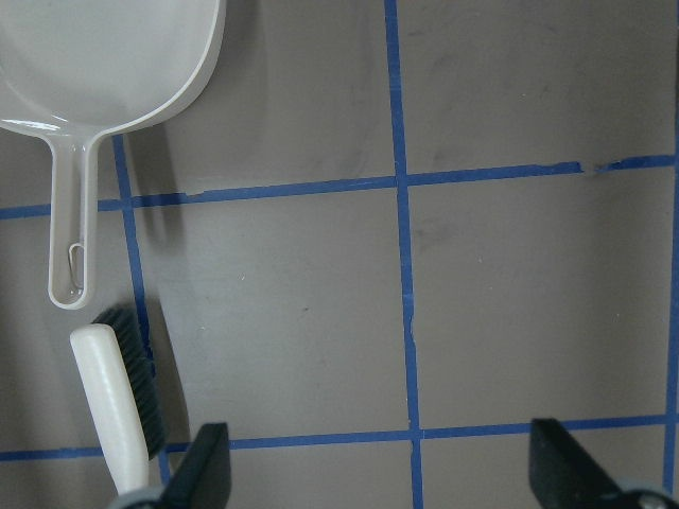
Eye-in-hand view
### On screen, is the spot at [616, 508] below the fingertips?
yes

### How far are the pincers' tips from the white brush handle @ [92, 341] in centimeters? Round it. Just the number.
32

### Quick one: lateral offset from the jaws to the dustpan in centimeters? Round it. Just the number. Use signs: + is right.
-22

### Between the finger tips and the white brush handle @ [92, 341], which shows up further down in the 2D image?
the finger tips

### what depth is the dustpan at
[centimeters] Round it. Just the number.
42

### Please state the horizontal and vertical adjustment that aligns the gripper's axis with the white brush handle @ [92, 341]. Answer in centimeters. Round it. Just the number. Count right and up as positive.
[-22, -4]

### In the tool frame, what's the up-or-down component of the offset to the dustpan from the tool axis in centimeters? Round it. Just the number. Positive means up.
19

